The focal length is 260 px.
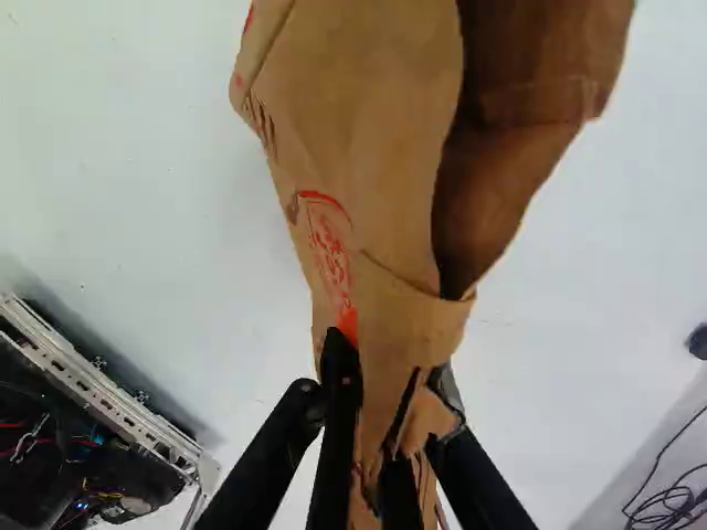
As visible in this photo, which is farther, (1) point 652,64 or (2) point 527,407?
(2) point 527,407

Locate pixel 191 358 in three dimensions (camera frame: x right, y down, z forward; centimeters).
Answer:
(-33.1, 16.0, 50.5)

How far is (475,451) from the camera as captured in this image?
0.314 ft

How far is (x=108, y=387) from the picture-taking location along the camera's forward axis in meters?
0.460

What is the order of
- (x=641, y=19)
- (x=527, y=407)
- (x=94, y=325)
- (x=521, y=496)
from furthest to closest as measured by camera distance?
(x=521, y=496), (x=527, y=407), (x=94, y=325), (x=641, y=19)

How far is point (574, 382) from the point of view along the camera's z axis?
0.540m

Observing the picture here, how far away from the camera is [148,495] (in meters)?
0.463

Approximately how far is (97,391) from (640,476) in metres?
1.309

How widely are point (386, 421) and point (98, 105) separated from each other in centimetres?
51.1

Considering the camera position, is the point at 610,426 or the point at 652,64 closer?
the point at 652,64

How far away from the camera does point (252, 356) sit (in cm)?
50.5

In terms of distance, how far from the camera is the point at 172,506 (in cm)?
70.3

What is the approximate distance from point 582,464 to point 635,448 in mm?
137

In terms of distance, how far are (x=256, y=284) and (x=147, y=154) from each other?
0.235 meters

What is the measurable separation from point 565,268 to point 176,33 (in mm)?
643

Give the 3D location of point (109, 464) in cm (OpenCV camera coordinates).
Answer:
(-44.9, 33.5, 44.7)

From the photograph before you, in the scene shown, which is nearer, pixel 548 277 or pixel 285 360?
pixel 548 277

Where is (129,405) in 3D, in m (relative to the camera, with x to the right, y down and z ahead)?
(-0.429, 0.240, 0.474)

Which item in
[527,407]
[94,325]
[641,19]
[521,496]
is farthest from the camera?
[521,496]

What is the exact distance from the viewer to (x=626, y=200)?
392 mm

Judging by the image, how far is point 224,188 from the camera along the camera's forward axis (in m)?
0.381

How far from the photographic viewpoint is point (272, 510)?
9.7cm

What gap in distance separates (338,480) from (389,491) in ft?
0.056
